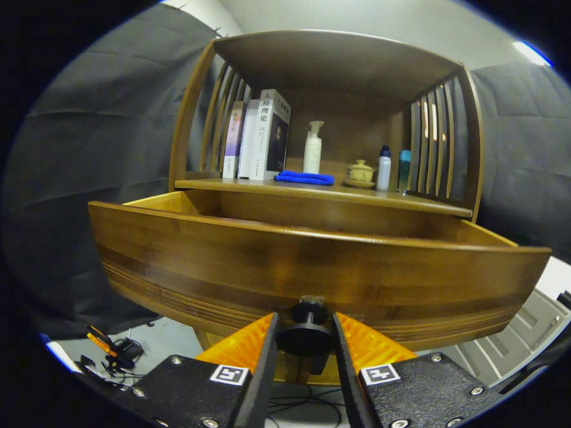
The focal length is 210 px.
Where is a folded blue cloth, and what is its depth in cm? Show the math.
Pixel: (304, 177)
Opposite edges: (276, 175), (334, 181)
Size in pixels = sqrt((334 - 276)^2 + (181 - 175)^2) = 58 px
True size ≈ 13.8 cm
Depth = focal length * true size / size in pixels = 210 * 13.8 / 58 = 50.0 cm
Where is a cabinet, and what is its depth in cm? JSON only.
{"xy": [247, 186], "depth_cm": 30.3}
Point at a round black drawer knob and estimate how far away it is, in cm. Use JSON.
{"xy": [305, 338], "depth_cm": 11.4}
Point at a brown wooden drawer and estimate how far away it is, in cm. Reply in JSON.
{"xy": [312, 270], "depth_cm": 14.4}
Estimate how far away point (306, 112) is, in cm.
58.5
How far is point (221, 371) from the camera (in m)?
0.060
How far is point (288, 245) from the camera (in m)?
0.141
